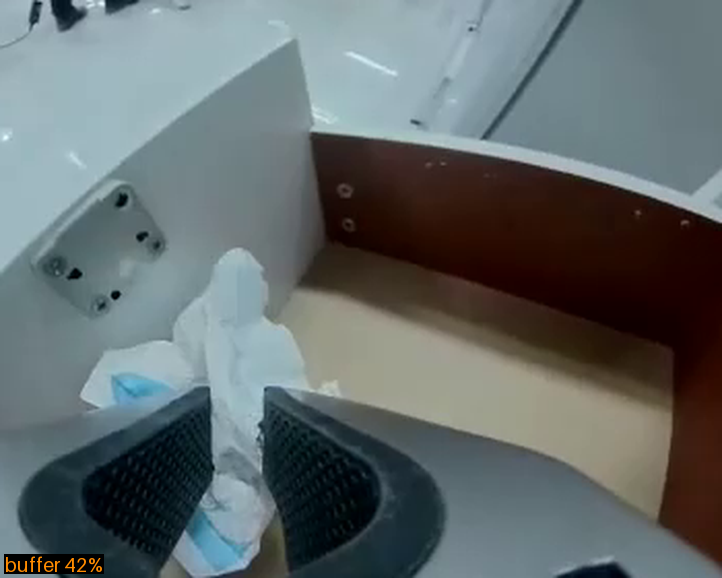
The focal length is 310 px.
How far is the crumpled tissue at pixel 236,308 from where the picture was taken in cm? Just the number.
11.6

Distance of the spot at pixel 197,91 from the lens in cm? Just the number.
9.9

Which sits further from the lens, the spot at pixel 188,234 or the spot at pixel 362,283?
spot at pixel 362,283

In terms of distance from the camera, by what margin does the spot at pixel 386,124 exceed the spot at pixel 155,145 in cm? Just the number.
92.4

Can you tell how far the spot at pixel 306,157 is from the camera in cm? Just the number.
18.3

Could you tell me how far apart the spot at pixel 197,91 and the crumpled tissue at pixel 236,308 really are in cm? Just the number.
9.3

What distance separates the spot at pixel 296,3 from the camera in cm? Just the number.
124.9

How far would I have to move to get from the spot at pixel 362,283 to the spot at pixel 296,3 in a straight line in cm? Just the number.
184.2

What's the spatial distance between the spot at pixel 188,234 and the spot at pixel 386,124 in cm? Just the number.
105.4

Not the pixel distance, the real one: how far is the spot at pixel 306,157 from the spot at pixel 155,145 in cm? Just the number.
10.9

